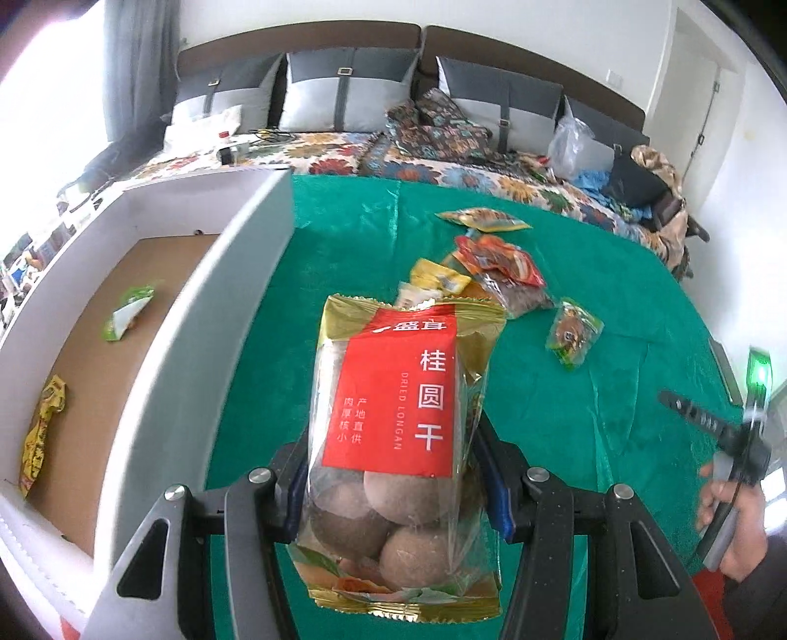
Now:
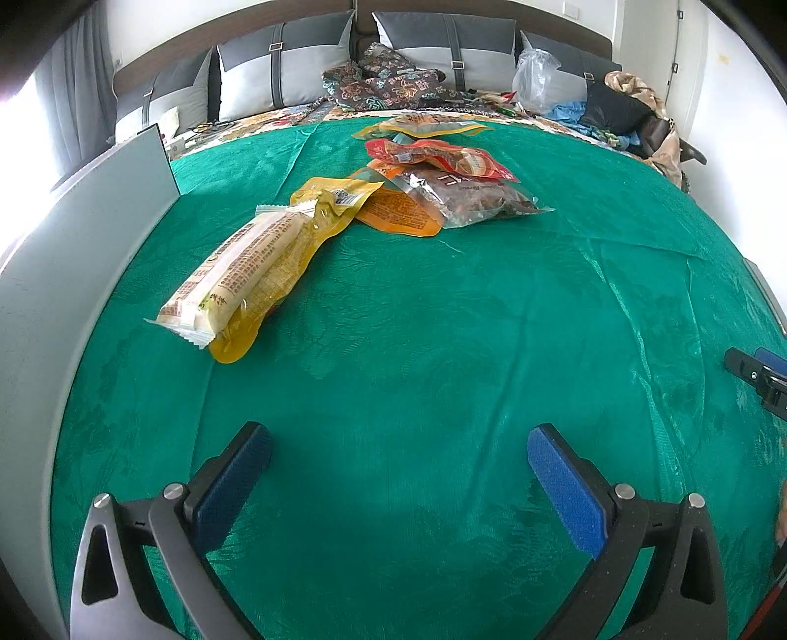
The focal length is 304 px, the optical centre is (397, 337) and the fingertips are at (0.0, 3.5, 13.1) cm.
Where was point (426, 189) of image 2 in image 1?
[494, 287]
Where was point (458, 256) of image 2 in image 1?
[503, 339]
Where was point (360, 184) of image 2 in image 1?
[455, 274]
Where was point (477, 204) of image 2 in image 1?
[523, 304]
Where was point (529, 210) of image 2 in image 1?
[549, 305]
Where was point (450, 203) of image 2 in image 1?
[508, 301]
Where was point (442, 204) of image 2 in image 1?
[504, 301]
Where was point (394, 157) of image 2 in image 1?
[476, 259]
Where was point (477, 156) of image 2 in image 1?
[523, 261]
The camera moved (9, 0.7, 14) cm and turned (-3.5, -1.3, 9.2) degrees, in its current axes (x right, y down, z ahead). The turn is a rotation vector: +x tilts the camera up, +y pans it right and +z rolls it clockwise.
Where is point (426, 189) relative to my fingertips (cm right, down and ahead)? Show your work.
In image 1: (494, 287)
Lens distortion: too large to triangulate
Estimated depth ≈ 19.5 cm
Right of the camera ≈ 2.0 cm
Down from the camera ≈ -10.3 cm
From the fingertips = (right, down, depth) - fingertips = (2.0, -10.3, 19.5) - (0.0, 3.5, 13.1) = (2.0, -13.8, 6.4) cm
Between the fingers? no
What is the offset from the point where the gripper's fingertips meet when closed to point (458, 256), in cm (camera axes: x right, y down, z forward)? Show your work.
In image 1: (503, 339)
Lens distortion: too large to triangulate
Estimated depth ≈ 17.9 cm
Right of the camera ≈ 3.7 cm
Down from the camera ≈ -5.0 cm
From the fingertips = (right, down, depth) - fingertips = (3.7, -5.0, 17.9) - (0.0, 3.5, 13.1) = (3.7, -8.5, 4.8) cm
Between the fingers? no
